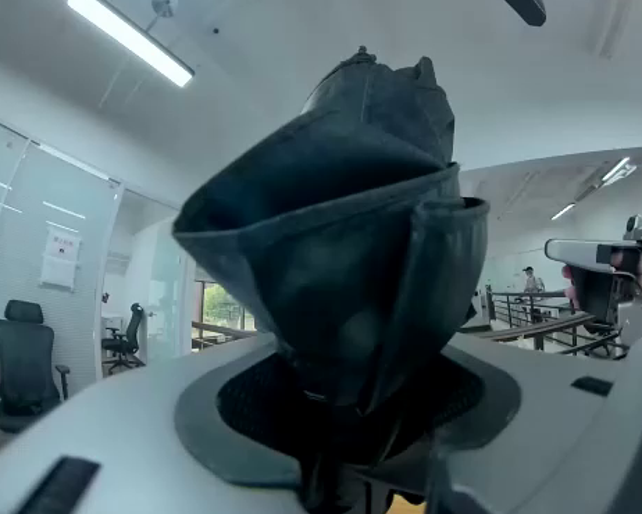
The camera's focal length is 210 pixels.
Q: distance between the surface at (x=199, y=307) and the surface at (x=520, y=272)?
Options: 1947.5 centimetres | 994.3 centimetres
994.3 centimetres
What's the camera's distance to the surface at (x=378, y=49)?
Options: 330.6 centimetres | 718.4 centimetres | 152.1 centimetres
152.1 centimetres
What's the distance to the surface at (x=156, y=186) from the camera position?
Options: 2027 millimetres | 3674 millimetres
2027 millimetres
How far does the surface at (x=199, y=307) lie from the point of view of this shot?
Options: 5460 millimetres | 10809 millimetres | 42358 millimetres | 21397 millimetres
5460 millimetres
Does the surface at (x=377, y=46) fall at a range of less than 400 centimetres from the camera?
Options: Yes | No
Yes
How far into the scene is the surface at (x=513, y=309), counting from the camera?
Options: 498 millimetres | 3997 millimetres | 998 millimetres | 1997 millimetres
3997 millimetres
